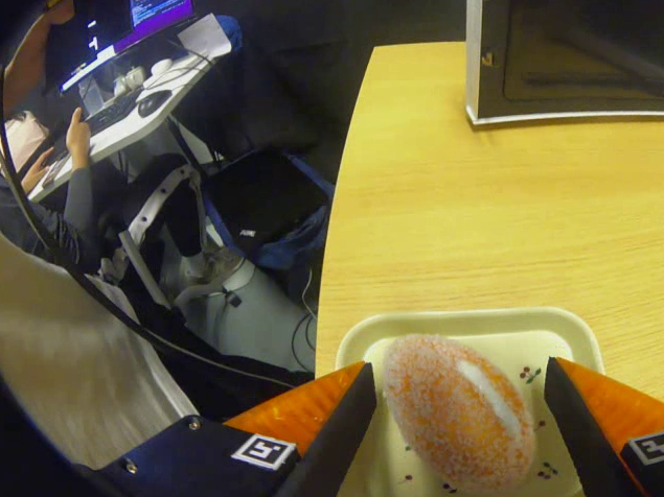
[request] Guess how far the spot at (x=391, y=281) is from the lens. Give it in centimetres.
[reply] 22.2 cm.
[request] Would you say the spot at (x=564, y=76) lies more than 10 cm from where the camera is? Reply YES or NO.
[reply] YES.
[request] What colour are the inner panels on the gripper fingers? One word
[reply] Orange
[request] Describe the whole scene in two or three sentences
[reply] An oval, sugary-looking bread roll sits on a pale tray with small printed designs, between two gripper fingers, on a light wooden table. A dark-fronted boxy appliance stands at the far side of the table. To the left, someone is sitting at a white desk with a keyboard, mouse and lit screen, and there are cables and a blue-edged bag or bin on the floor area.
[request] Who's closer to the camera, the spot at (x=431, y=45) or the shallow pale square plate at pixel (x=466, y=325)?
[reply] The shallow pale square plate at pixel (x=466, y=325).
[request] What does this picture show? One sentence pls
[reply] A gripper with orange and black fingers is positioned around a sugar-dusted bread roll on a pale tray on a wooden table.
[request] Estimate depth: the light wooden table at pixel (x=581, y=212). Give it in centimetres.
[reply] 19.8 cm.
